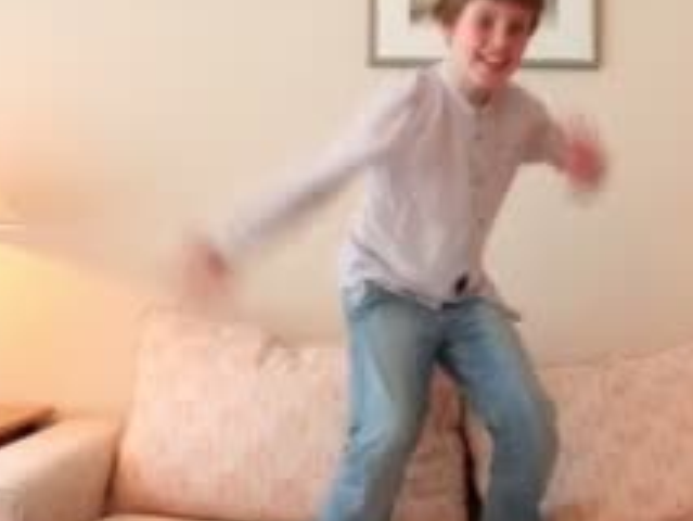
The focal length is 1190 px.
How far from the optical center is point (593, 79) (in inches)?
113

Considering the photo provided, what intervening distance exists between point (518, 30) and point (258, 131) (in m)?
0.93

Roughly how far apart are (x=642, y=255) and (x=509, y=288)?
0.34 m

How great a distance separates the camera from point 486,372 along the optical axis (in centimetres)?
226

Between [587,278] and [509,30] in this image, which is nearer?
[509,30]

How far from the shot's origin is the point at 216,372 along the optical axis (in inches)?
102

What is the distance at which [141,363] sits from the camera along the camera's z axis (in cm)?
270

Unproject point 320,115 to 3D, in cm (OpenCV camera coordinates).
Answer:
(-6, -35, 291)

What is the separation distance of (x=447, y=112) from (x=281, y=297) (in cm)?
85

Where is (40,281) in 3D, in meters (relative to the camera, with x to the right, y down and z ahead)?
(-0.73, 0.05, 2.98)

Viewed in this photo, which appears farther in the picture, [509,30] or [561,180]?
[561,180]

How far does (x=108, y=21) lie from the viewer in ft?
9.70

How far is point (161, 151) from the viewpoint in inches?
116

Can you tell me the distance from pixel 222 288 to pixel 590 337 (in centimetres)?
103

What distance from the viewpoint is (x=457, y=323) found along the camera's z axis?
2.29 m

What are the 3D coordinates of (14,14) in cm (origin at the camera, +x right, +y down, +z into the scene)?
(-79, -59, 298)

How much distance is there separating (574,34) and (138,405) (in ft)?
4.37

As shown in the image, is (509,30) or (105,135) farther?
(105,135)

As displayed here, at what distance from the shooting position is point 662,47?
285cm

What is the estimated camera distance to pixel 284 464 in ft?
8.09

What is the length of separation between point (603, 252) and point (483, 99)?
74 centimetres
